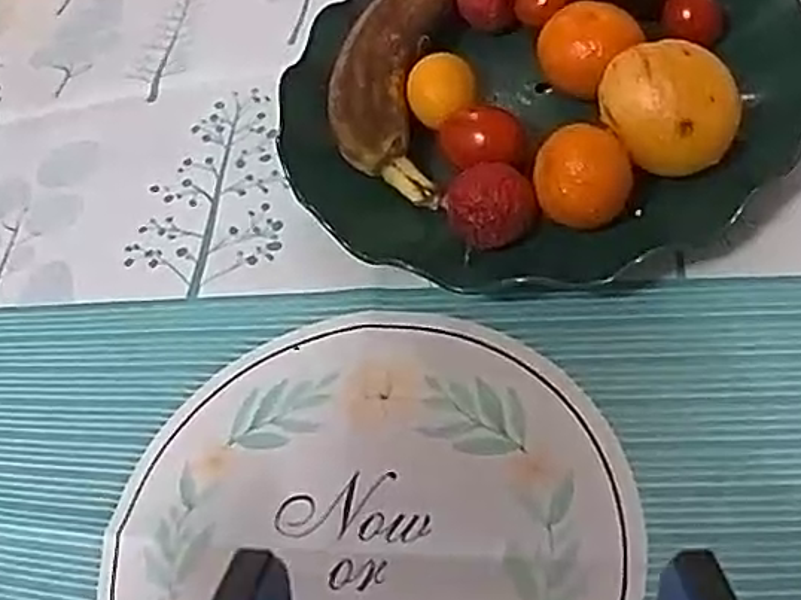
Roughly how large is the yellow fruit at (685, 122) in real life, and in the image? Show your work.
True size ≈ 5.5 cm
Edges: (629, 48), (718, 164)
Size in pixels = √((718 − 629)² + (164 − 48)²) = 146 px
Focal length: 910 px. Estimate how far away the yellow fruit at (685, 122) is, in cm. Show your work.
Distance from the camera = focal length × true size ÷ size in pixels = 910 × 5.5 ÷ 146 = 34.3 cm
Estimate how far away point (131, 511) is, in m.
0.339
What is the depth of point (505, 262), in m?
0.343
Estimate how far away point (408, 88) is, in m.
0.386
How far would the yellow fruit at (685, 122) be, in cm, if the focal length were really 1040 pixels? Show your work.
Distance from the camera = focal length × true size ÷ size in pixels = 1040 × 5.5 ÷ 146 = 39.2 cm
